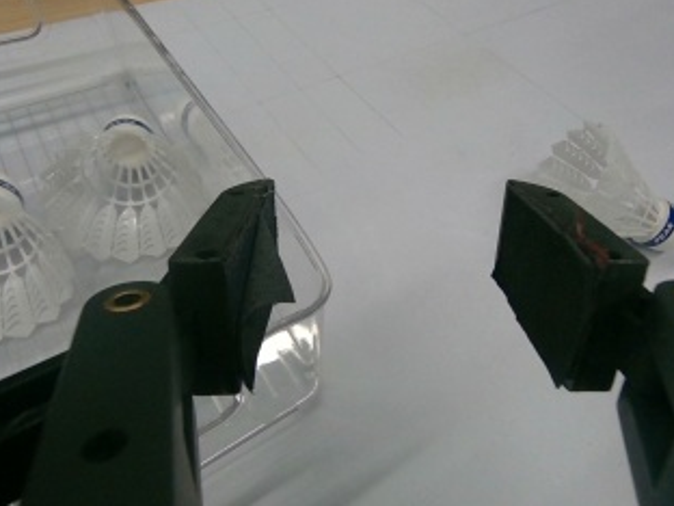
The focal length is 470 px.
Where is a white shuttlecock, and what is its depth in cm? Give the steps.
Pixel: (124, 187)
Edges: (72, 247), (171, 148)
Size in pixels = √((171 - 72)² + (247 - 148)²) = 140 px
Actual size ≈ 6.8 cm
Depth = focal length × actual size / size in pixels = 470 × 6.8 / 140 = 22.8 cm
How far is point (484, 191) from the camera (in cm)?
26.8
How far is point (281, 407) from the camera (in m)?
0.184
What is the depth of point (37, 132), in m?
0.266
